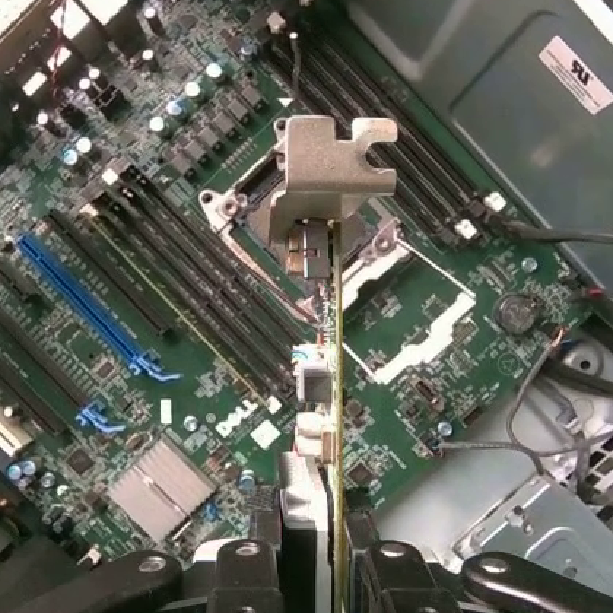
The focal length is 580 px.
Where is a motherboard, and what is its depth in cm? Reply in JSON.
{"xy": [104, 324], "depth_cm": 30.9}
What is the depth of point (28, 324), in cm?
31.9
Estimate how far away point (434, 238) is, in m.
0.308
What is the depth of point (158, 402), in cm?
32.1
